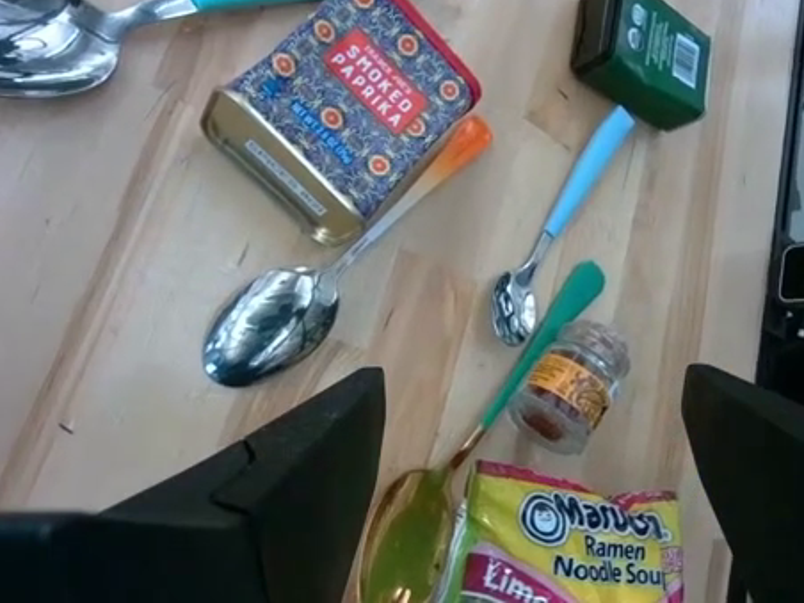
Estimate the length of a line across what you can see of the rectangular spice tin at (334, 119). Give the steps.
True span: about 8.6 cm
Endpoints: (263, 183), (433, 31)
Apparent span = sqrt((433 - 263)^2 + (183 - 31)^2) = 228 px
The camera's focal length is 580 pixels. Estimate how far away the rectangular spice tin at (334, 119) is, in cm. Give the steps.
Distance = focal length * true span / apparent span = 580 * 8.6 / 228 = 21.9 cm
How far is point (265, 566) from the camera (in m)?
0.062
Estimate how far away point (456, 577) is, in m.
0.231
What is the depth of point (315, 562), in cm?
7.5
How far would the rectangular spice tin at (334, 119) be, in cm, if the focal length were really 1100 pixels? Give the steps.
Distance = focal length * true span / apparent span = 1100 * 8.6 / 228 = 41.5 cm
